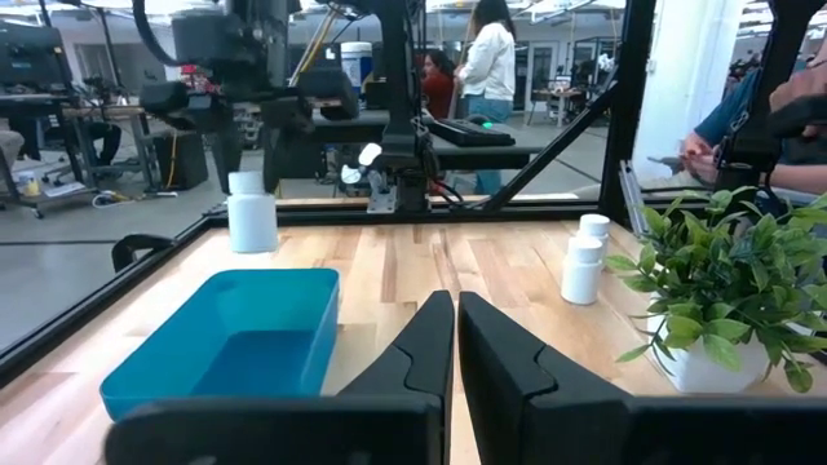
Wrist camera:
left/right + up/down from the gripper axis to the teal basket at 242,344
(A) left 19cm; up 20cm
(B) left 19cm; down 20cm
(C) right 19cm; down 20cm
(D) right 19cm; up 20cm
(B) left 19cm; down 20cm
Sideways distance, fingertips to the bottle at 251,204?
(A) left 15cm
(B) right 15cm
(A) left 15cm
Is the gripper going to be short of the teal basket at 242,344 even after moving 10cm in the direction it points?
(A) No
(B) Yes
(B) Yes
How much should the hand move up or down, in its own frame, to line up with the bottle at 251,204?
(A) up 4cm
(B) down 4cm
(B) down 4cm
